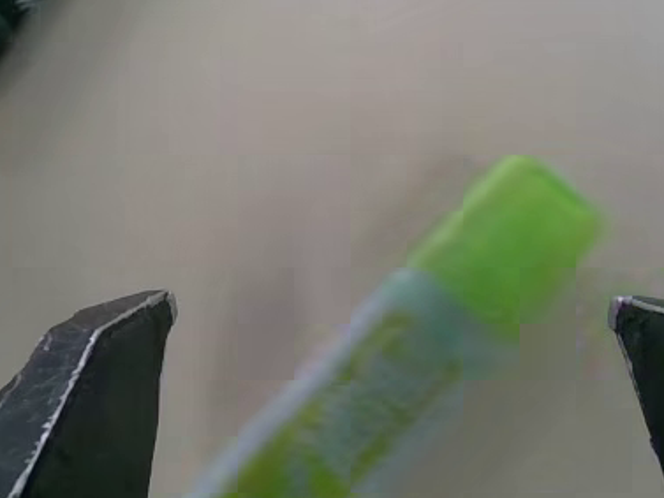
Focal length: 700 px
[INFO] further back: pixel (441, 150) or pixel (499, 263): Pixel (441, 150)
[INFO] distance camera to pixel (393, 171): 15.2 cm
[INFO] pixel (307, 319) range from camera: 14.0 cm
